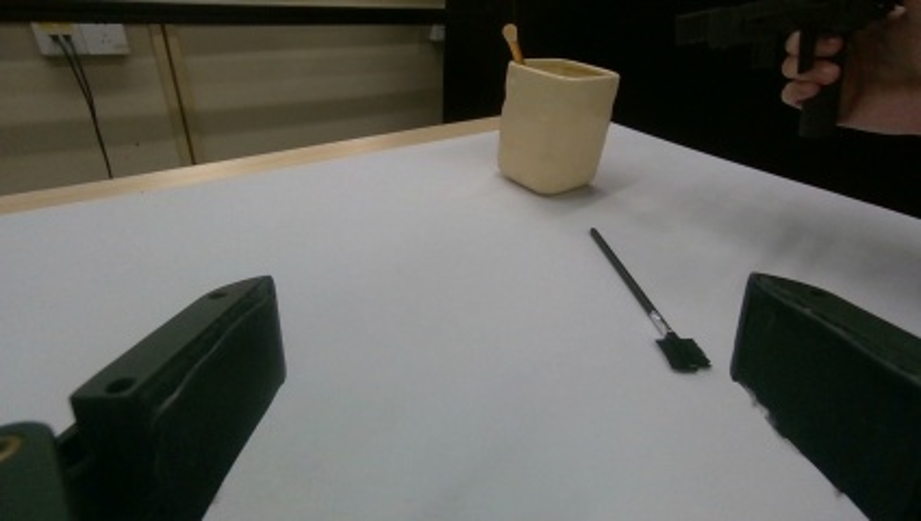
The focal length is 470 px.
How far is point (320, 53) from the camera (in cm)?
153.1
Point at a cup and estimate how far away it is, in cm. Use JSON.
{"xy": [561, 92], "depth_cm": 39.6}
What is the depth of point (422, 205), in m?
0.413
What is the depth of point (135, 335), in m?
0.251
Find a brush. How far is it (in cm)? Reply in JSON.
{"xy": [685, 357], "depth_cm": 27.0}
